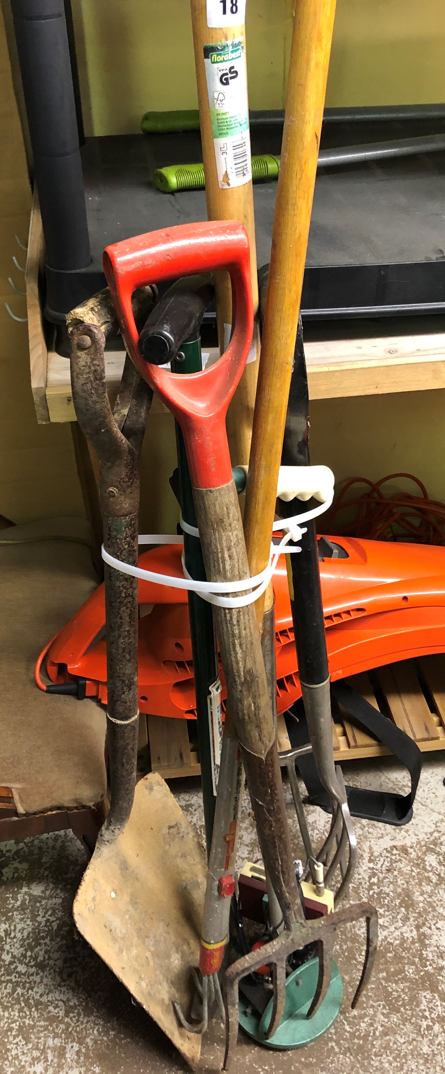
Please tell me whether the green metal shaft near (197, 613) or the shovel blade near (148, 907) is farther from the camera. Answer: The shovel blade
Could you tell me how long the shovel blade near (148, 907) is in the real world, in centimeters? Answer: Approximately 38.9 centimeters
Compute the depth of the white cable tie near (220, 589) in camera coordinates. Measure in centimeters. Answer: Approximately 91.0 centimeters
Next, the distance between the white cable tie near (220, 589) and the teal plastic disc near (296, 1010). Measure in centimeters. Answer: Approximately 72.5 centimeters
